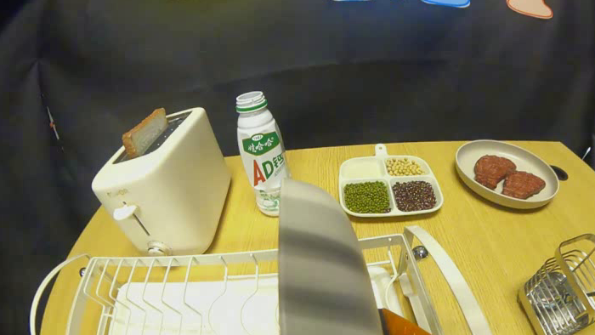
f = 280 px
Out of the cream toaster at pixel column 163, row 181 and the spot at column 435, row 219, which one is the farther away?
The spot at column 435, row 219.
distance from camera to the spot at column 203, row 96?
625 millimetres.
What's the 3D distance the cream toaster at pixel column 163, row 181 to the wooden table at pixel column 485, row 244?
392 millimetres.
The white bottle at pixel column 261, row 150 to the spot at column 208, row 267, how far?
179 millimetres.
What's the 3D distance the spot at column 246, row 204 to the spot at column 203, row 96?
356 millimetres.
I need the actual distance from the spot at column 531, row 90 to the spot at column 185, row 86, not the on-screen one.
919 millimetres.
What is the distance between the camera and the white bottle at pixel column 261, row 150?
336 millimetres.
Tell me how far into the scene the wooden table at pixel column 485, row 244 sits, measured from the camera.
277 millimetres.
